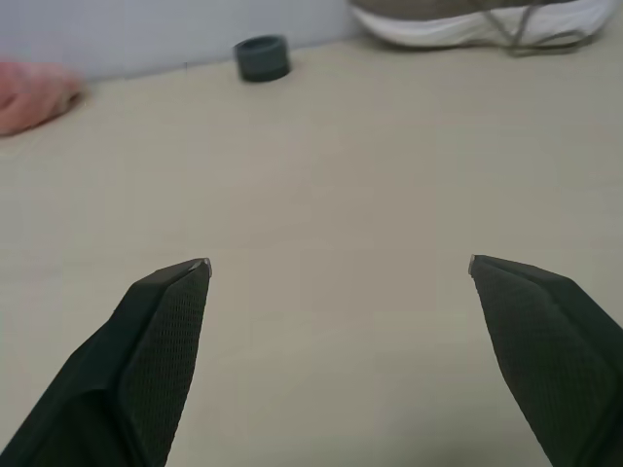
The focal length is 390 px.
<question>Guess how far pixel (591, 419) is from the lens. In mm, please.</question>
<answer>approximately 61 mm</answer>
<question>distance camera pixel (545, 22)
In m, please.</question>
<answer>approximately 0.408 m</answer>
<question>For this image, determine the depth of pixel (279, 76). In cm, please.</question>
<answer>approximately 47.8 cm</answer>
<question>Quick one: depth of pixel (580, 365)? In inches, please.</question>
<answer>approximately 2.5 in</answer>
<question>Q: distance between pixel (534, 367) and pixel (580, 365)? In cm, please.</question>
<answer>approximately 1.3 cm</answer>
